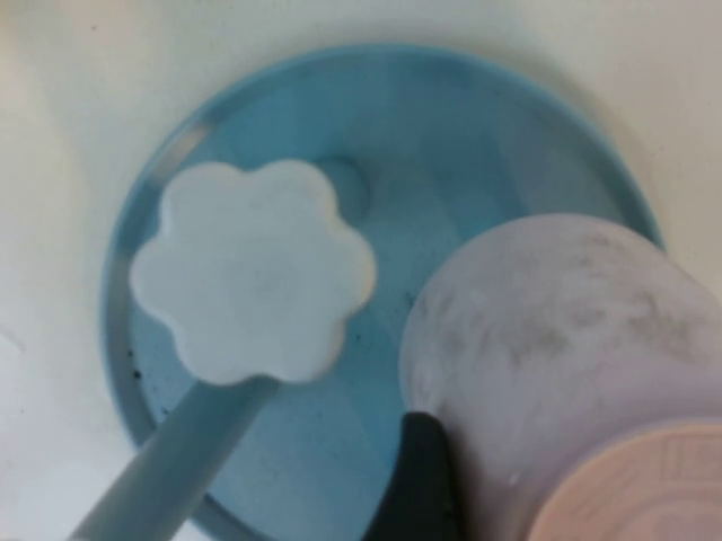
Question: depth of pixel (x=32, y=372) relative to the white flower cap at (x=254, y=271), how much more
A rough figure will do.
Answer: Approximately 164 millimeters

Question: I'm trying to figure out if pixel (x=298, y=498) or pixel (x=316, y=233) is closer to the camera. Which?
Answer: Pixel (x=316, y=233)

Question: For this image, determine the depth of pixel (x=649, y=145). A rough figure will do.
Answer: Approximately 228 millimeters

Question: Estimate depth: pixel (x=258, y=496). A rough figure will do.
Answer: Approximately 259 millimeters

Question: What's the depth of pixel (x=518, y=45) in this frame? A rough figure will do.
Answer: Approximately 224 millimeters

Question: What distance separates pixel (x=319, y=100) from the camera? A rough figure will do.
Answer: Approximately 229 millimeters

